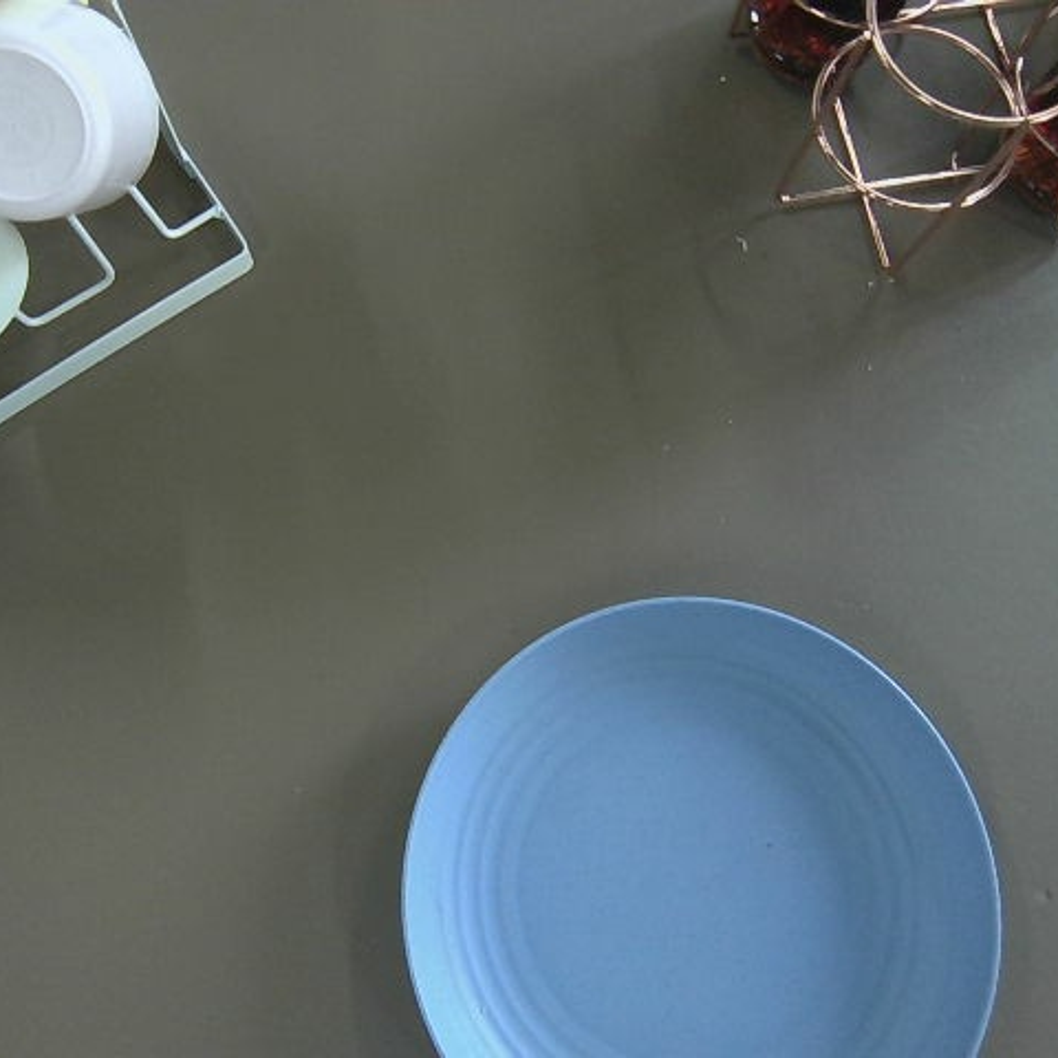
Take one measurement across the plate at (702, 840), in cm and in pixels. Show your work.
Physical span ≈ 22.4 cm
Edges: (411, 827), (988, 827)
Apparent span = 988 - 411 = 577 px
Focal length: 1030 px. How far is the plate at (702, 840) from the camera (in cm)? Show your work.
Distance = focal length * physical span / apparent span = 1030 * 22.4 / 577 = 40.0 cm
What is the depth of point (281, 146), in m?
0.486
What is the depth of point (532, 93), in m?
0.492
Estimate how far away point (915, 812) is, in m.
0.408
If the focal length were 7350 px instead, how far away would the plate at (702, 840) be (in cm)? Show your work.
Distance = focal length * physical span / apparent span = 7350 * 22.4 / 577 = 285.3 cm
